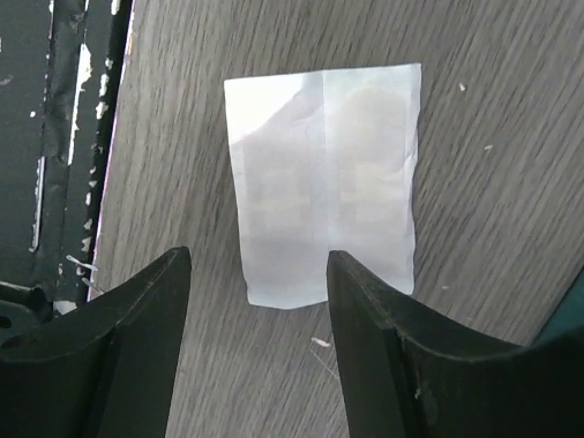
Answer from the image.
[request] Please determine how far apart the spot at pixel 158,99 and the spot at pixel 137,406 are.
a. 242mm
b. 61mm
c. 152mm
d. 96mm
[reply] d. 96mm
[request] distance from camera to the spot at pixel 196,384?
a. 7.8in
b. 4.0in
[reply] a. 7.8in
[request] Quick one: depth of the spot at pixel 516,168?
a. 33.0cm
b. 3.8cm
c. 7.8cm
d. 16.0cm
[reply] d. 16.0cm
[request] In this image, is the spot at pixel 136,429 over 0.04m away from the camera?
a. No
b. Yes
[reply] b. Yes
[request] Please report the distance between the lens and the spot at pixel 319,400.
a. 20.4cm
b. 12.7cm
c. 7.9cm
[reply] a. 20.4cm
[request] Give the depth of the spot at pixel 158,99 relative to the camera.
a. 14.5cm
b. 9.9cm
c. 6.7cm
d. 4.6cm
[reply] a. 14.5cm
